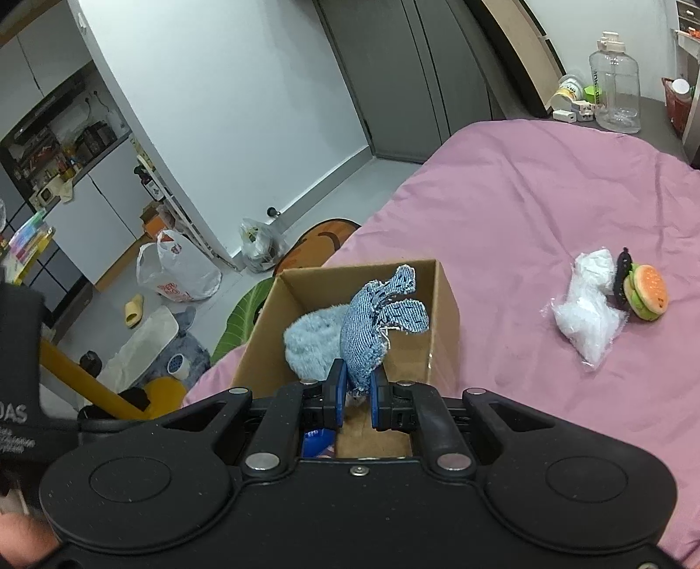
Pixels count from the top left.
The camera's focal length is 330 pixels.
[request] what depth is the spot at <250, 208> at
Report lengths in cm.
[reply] That's 129 cm.
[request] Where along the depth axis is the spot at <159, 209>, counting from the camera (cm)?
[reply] Somewhere near 153 cm.
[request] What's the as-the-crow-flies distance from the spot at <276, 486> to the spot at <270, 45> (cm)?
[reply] They're about 146 cm apart.
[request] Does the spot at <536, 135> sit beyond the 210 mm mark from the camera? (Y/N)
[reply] Y
